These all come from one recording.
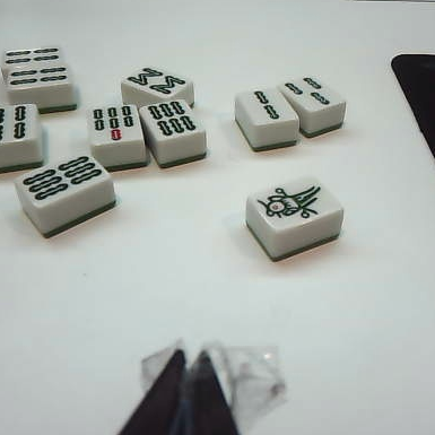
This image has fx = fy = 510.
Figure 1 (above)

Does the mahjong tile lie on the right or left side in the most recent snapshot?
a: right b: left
b
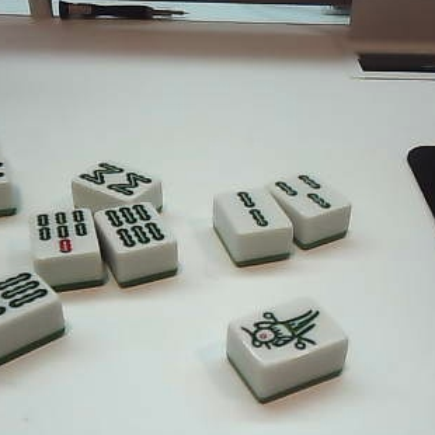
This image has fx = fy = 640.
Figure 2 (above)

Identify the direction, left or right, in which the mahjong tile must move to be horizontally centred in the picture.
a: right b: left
b
